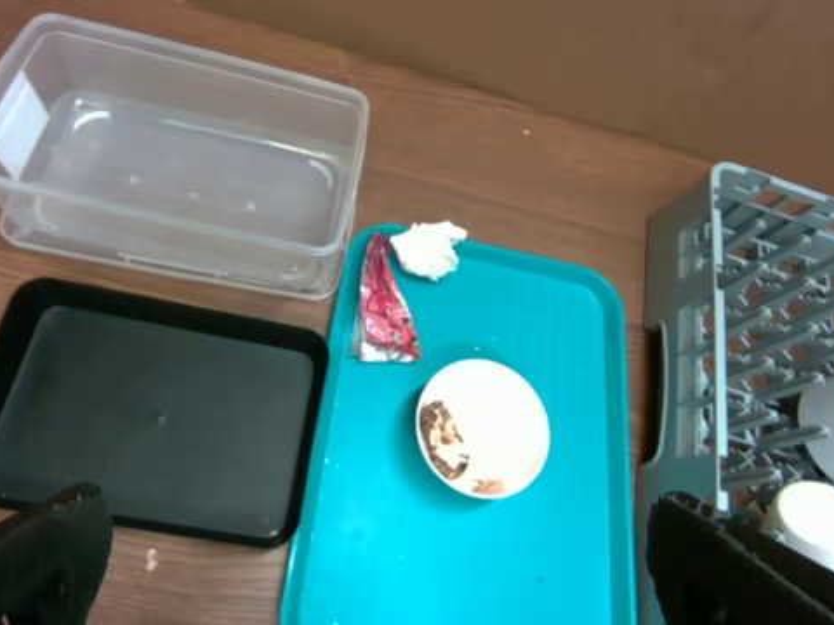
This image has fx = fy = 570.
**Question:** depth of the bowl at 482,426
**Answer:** approximately 52 cm

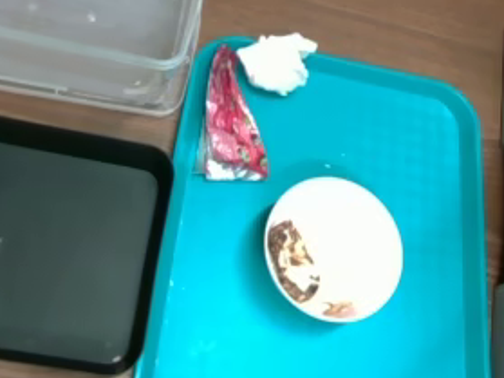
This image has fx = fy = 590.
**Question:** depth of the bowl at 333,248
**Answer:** approximately 52 cm

